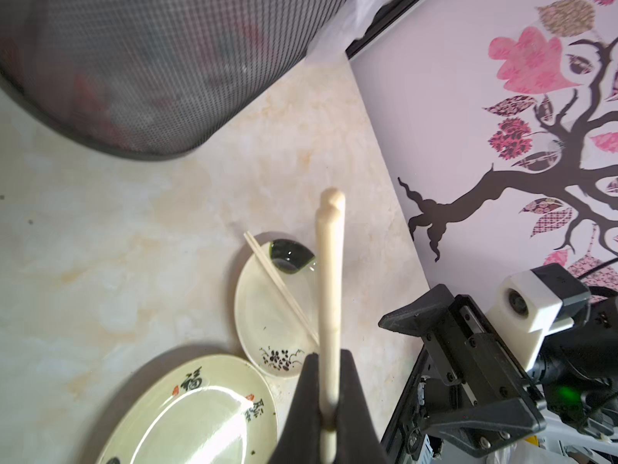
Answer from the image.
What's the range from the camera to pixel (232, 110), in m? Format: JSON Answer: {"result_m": 0.227}
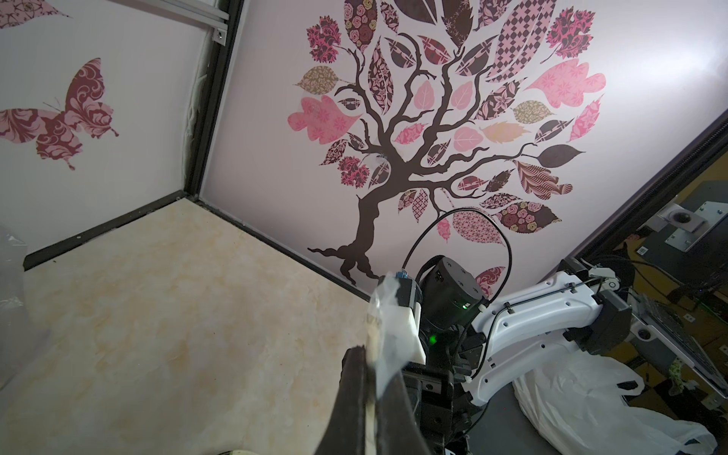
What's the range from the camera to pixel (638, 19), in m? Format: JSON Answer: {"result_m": 0.502}
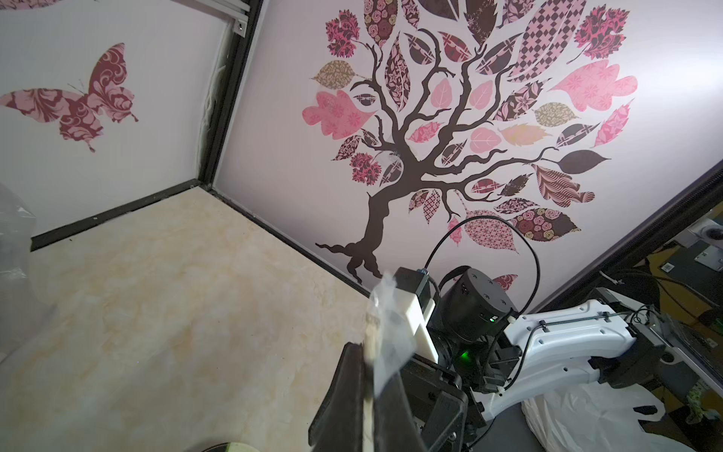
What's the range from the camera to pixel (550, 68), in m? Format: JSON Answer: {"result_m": 0.536}
